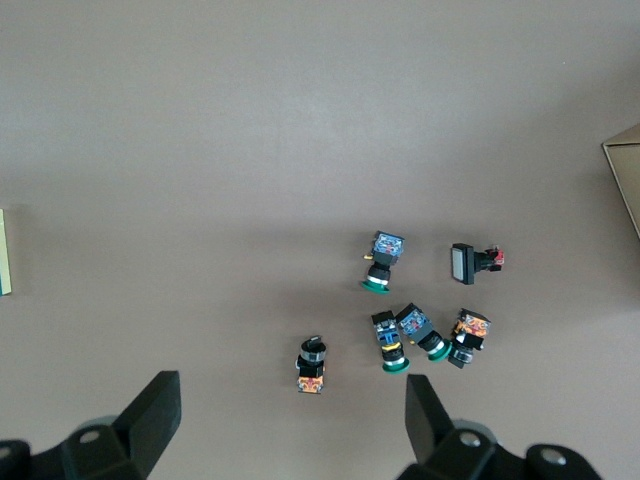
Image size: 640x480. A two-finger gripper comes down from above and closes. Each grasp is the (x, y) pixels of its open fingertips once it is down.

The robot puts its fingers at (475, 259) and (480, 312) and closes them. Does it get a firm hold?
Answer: No

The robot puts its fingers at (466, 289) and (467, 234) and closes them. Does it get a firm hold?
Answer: Yes

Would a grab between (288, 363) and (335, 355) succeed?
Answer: Yes

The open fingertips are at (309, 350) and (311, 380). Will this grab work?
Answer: No

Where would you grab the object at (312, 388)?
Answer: [[289, 360], [330, 364]]

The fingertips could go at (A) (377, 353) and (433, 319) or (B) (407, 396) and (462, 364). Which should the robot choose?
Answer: A

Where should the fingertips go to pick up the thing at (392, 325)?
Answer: [[411, 356], [447, 318]]

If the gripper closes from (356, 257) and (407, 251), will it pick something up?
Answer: Yes

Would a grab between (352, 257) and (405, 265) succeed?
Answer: Yes

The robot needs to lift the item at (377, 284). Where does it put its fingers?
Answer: [[362, 247], [396, 274]]

